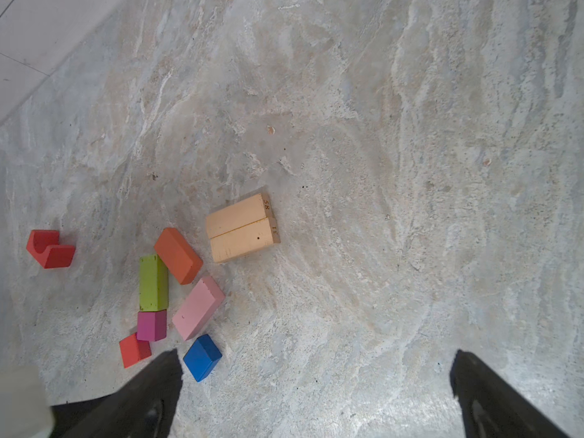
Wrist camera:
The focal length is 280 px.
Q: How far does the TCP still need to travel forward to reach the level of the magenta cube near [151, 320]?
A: That'd be 170 millimetres.
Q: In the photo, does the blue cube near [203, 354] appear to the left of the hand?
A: Yes
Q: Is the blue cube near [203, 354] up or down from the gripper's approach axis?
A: Shift down.
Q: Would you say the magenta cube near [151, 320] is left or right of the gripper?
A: Left.
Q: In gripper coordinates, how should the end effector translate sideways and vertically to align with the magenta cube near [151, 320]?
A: Go 183 millimetres left and 159 millimetres down.
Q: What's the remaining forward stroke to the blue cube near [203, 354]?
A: 131 millimetres along the approach axis.
